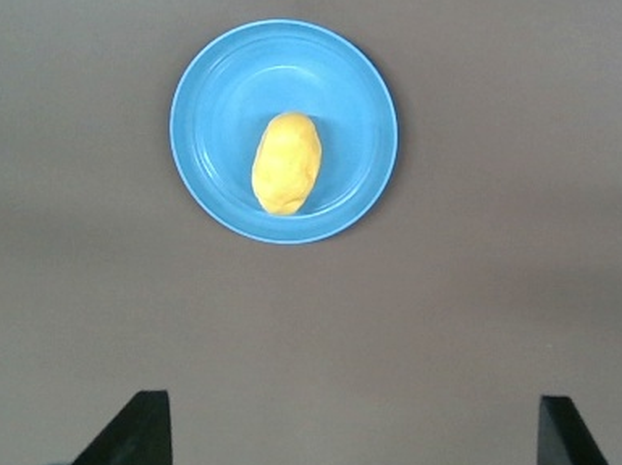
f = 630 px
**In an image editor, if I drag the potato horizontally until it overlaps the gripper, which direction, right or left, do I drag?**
right

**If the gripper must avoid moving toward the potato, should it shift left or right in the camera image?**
right

